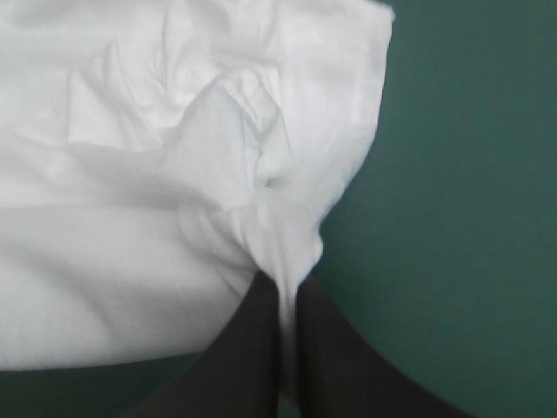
The picture puts the surface at (280, 97) at a depth of 9.5 inches.
The z-distance from the camera to the surface at (382, 373) is 2.8 inches.
Seen from the camera, the surface at (319, 115) lies at a depth of 9.7 inches.
The distance from the camera to the surface at (242, 59) comes out to 9.8 inches.
